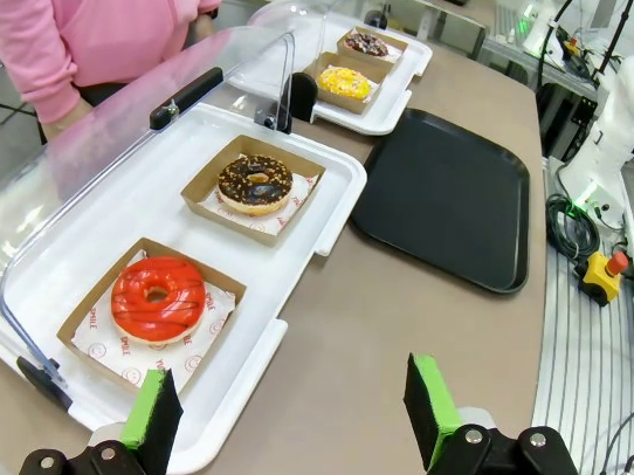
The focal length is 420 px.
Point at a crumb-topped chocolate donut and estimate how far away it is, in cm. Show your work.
Location: (256, 180)
Opposite edges: (218, 184), (291, 184)
Apparent size = 291 − 218 = 73 px
Physical size ≈ 9.2 cm
Distance = focal length × physical size / apparent size = 420 × 9.2 / 73 = 52.9 cm
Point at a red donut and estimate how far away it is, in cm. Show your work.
Location: (157, 291)
Opposite edges: (113, 295), (204, 304)
Apparent size = √((204 − 113)² + (304 − 295)²) = 91 px
Physical size ≈ 9.1 cm
Distance = focal length × physical size / apparent size = 420 × 9.1 / 91 = 42.0 cm
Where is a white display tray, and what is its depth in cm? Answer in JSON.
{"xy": [136, 202], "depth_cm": 52.5}
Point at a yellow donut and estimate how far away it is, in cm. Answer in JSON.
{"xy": [344, 81], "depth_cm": 69.8}
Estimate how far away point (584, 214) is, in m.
0.768
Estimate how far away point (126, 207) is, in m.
0.518
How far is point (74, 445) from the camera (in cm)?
33.7
